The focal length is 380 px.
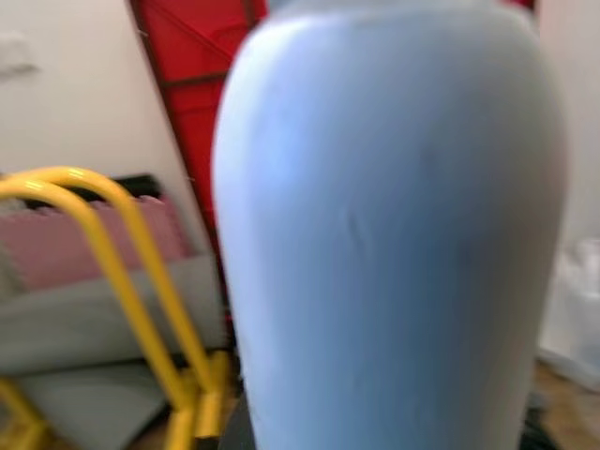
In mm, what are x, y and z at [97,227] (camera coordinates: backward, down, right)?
(-750, 11, -413)

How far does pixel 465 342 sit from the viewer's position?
1.95 inches

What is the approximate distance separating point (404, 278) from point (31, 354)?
1072 mm

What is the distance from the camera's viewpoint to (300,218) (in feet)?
0.146

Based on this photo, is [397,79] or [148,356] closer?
[397,79]

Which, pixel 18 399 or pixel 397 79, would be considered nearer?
pixel 397 79

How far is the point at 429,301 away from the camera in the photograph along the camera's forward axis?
45 millimetres

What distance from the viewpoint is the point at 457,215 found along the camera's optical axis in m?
0.042

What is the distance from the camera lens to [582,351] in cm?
91.3

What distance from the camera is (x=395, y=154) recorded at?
0.041 metres

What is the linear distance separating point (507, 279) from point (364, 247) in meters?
0.022

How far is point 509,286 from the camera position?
50mm

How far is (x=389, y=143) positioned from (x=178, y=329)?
37.35 inches

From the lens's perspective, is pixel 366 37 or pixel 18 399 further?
pixel 18 399

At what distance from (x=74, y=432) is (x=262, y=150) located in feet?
3.647

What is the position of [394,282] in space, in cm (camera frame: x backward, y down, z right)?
(-4.4, 0.7, 1.1)

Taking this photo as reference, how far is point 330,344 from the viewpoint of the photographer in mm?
49

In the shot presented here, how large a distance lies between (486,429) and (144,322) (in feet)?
2.969

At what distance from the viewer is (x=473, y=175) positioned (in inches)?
1.68

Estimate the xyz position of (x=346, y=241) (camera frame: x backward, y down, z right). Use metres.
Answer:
(-0.043, 0.002, 0.005)

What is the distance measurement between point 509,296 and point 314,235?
29 millimetres
